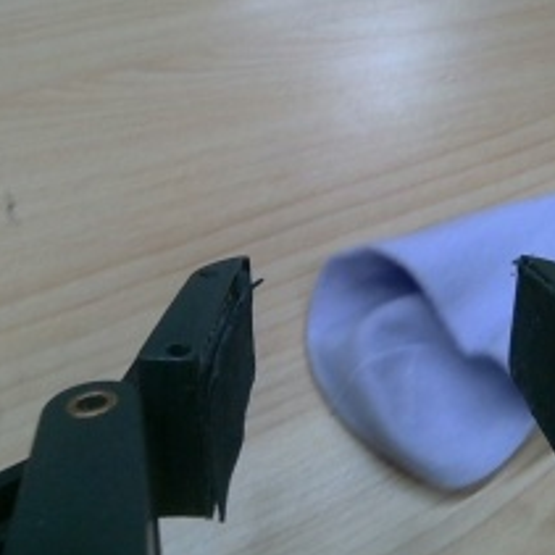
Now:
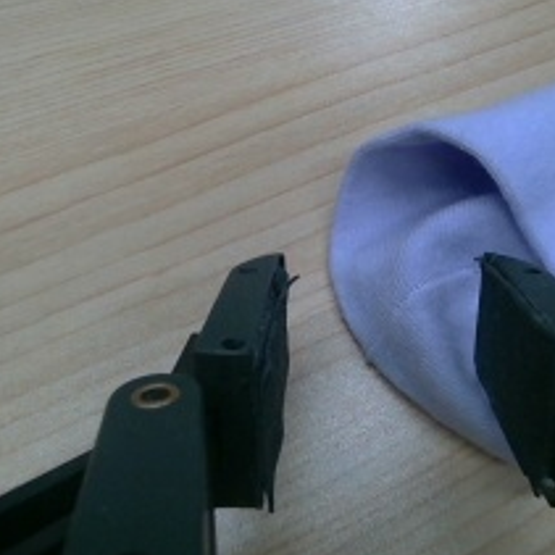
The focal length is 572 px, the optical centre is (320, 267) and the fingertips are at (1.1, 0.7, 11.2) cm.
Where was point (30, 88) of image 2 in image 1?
[85, 201]
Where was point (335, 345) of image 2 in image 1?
[305, 399]
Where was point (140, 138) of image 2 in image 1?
[168, 242]
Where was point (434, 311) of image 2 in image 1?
[379, 374]
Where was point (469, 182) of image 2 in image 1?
[402, 286]
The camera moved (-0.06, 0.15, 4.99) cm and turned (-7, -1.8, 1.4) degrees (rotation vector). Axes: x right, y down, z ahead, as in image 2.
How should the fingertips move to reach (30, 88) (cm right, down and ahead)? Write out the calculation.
Match in image 1: (85, 201)
Lens distortion: small
Without the rotation = (85, 201) rotated by (7, 1.8, -1.4) degrees = (99, 136)
Shift in x = 99 - 30 = 69 px
Pixels from centre = 99 - 320 = -221 px
Depth = (focal length × move right - pixels from centre × move ahead) / shift = (572 × (-0.06) - (-221) × 4.99) / 69 = (-34.32 - (-1102.79)) / 69 = 1068.47 / 69 = 15.5 cm
Right of the camera ≈ -8.0 cm
Down from the camera ≈ -4.9 cm
Offset = (right, down, depth) - fingertips = (-8.0, -4.9, 15.5) - (1.1, 0.7, 11.2) = (-9.1, -5.6, 4.3) cm
Is that point where the fingertips would close? no
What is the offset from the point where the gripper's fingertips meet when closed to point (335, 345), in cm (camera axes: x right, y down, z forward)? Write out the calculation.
Match in image 1: (305, 399)
Lens distortion: small
Without the rotation = (305, 399) rotated by (7, 1.8, -1.4) degrees = (325, 327)
Shift in y = 327 - 345 = -18 px
Pixels from centre = 327 - 267 = 60 px
Depth = (focal length × move down - pixels from centre × move ahead) / shift = (572 × 0.15 - 60 × 4.99) / (-18) = (85.8 - 299.4) / (-18) = -213.6 / (-18) = 11.9 cm
Right of the camera = (x - centre x) × depth / focal length = (335 - 320) × 11.9 / 572 = 0.3 cm
Down from the camera = (y - centre y) × depth / focal length = (345 - 267) × 11.9 / 572 = 1.6 cm
Offset = (right, down, depth) - fingertips = (0.3, 1.6, 11.9) - (1.1, 0.7, 11.2) = (-0.8, 0.9, 0.7) cm
Is that point where the fingertips would close? maybe
